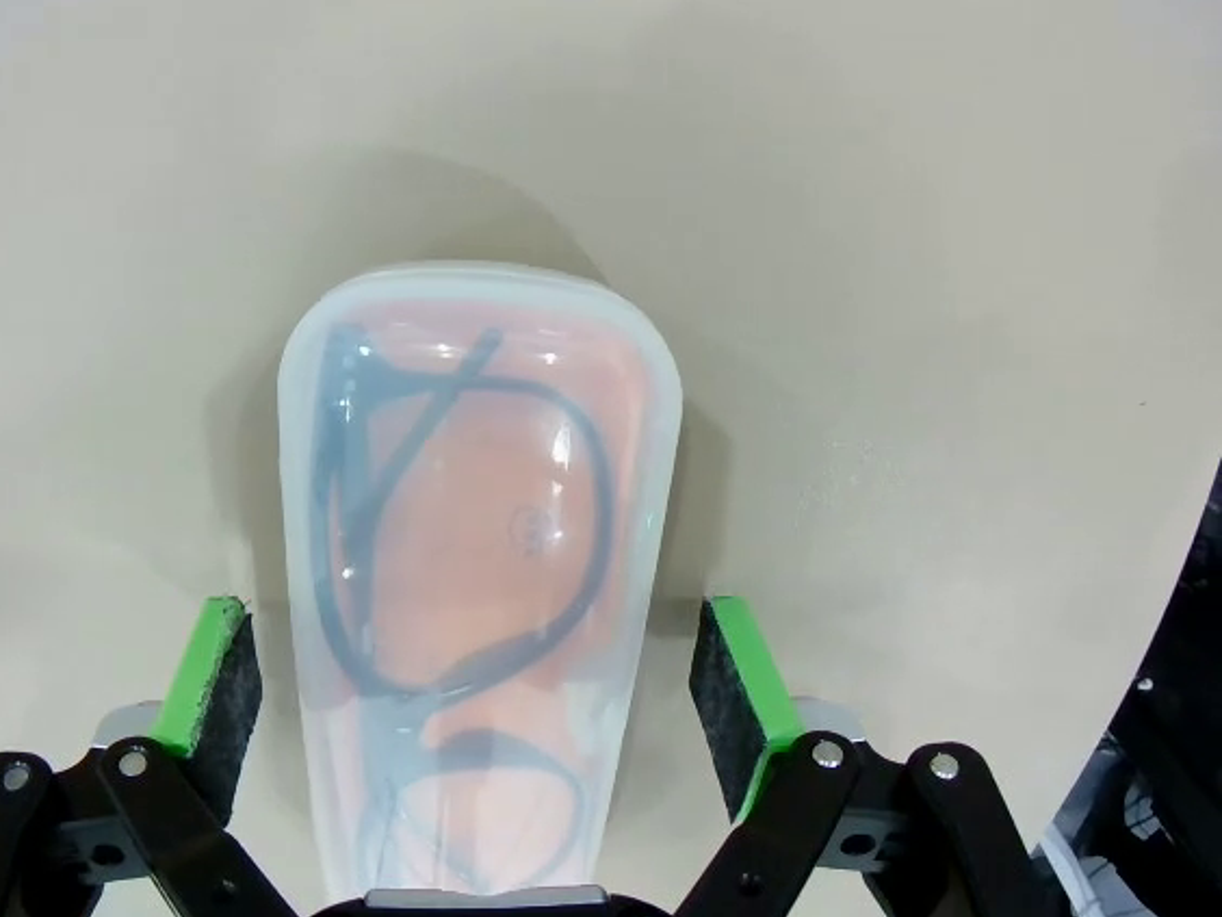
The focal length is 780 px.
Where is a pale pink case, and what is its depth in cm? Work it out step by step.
Position in the image: (479, 538)
Endpoints: (289, 581), (655, 575)
Size in the image = √((655 - 289)² + (581 - 575)²) = 366 px
Physical size ≈ 6.8 cm
Depth = focal length · physical size / size in the image = 780 · 6.8 / 366 = 14.5 cm
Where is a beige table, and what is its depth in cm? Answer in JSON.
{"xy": [876, 211], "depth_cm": 12.8}
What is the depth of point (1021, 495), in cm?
15.0
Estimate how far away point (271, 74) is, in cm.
11.9
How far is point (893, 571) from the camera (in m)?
0.155
